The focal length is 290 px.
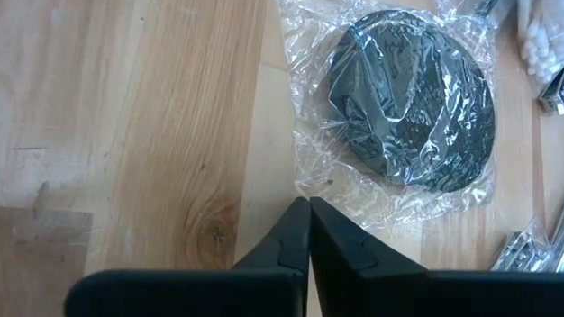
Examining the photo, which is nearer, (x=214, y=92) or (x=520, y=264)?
(x=214, y=92)

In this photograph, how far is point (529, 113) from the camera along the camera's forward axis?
0.582 feet

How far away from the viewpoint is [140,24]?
0.093 meters

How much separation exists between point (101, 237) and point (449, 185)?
0.141 metres

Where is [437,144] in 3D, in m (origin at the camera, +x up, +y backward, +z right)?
(0.006, -0.128, 0.069)

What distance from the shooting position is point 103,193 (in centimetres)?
8.5

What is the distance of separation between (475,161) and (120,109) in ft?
0.498

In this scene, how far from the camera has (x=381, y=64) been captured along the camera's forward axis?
0.122 m

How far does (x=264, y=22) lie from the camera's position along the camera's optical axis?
111 millimetres

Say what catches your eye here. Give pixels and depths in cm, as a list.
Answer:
- wooden table [131,113]: 9.0 cm
- black round discs [412,97]: 12.5 cm

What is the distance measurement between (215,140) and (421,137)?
3.41 inches

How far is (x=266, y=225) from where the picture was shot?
0.342ft

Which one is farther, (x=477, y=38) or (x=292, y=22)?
(x=477, y=38)

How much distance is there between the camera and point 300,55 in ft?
0.380

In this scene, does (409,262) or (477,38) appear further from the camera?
(477,38)

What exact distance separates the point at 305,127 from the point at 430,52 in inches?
2.72

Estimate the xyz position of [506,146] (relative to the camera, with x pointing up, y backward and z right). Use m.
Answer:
(0.007, -0.166, 0.130)

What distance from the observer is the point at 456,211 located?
0.144m
